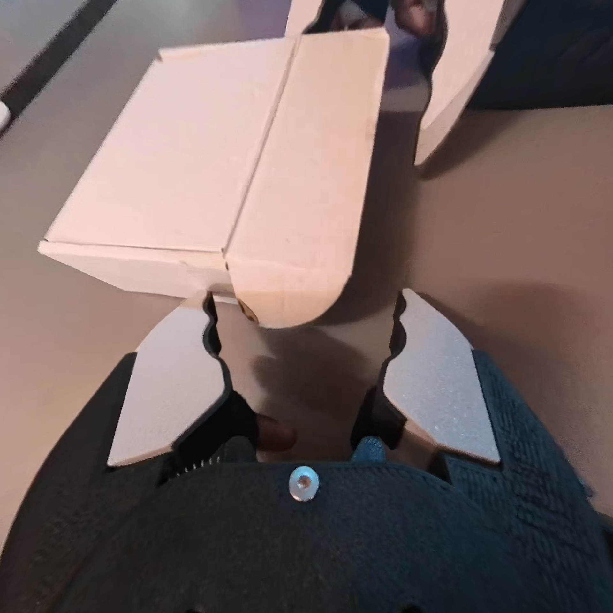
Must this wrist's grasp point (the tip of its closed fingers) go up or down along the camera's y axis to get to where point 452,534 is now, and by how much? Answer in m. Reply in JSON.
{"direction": "down", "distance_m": 0.048}

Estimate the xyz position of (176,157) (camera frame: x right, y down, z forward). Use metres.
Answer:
(-0.067, -0.077, 0.132)

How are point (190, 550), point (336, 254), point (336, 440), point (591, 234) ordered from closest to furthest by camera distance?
point (190, 550) < point (336, 254) < point (336, 440) < point (591, 234)

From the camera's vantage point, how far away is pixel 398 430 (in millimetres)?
68

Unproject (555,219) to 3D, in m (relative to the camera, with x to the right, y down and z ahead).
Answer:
(0.157, -0.055, 0.162)

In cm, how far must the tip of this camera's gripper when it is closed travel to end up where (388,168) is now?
11.9

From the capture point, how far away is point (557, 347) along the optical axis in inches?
5.39

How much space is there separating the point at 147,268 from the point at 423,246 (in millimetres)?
159

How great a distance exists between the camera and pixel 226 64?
15.4 cm

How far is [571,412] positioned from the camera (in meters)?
0.13

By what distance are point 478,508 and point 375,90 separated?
0.558ft

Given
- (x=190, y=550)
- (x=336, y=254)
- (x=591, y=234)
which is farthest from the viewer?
(x=591, y=234)

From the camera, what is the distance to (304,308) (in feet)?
0.36

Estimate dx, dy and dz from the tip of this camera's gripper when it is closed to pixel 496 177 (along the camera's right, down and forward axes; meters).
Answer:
(0.132, -0.079, 0.034)

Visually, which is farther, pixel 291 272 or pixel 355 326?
pixel 355 326

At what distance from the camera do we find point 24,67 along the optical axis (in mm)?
287

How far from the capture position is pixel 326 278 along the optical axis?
0.332ft

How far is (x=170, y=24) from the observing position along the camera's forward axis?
11.28 inches

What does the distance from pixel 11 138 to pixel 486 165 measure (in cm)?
41.8

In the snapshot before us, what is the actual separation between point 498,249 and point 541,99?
13.1 centimetres

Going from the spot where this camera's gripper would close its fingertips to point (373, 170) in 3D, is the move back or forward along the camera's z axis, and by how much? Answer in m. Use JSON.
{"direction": "forward", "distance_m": 0.047}

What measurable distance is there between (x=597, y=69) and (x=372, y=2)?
16.1 centimetres

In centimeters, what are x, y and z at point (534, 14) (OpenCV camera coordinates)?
(17.5, -22.5, 19.8)

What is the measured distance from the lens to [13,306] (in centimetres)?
18.2

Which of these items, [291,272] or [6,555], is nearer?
[6,555]

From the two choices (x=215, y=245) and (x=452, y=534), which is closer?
(x=452, y=534)

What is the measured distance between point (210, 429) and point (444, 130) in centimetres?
18.8
